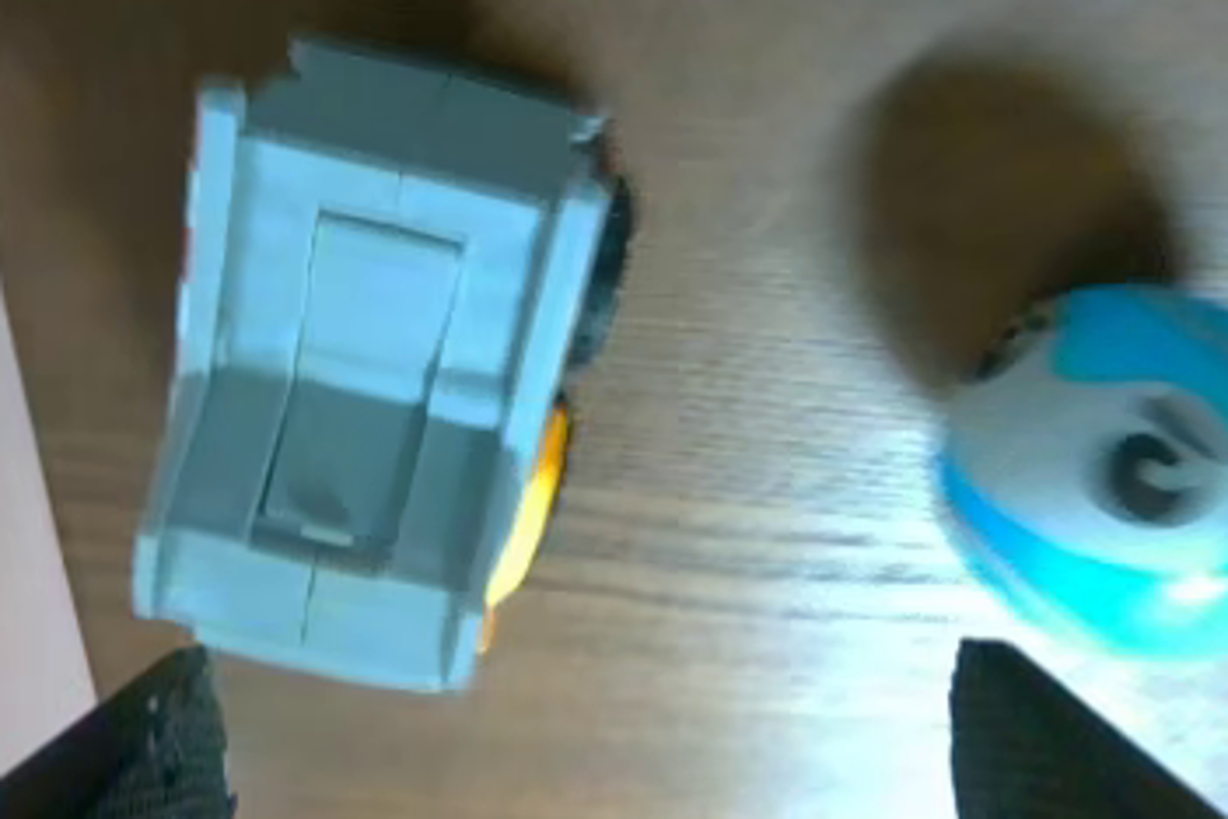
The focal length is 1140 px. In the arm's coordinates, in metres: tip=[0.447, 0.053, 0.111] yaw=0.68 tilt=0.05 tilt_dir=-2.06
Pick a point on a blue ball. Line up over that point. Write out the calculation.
Blue ball: pixel (1145, 467)
Where the gripper would land: (575, 392)
Offset right in the image ≈ 0.079 m
Offset up in the image ≈ -0.017 m
Image right, in the arm's axes = (cos(yaw), sin(yaw)) = (cos(0.68), sin(0.68)) = (0.778, 0.629)
Image up, in the arm's axes = (-sin(yaw), cos(yaw)) = (-0.629, 0.778)
Move = offset right × image right + offset up × image up = 0.079 × (0.778, 0.629) + (-0.017) × (-0.629, 0.778) = (0.072, 0.036) m
Goal = tip + move = (0.447, 0.053) + (0.072, 0.036) = (0.519, 0.089) m
Distance to move = √(0.072² + 0.036²) = 0.080 m
Lined up before moving (within 0.02 m)? 0.080 ≥ 0.02, so no
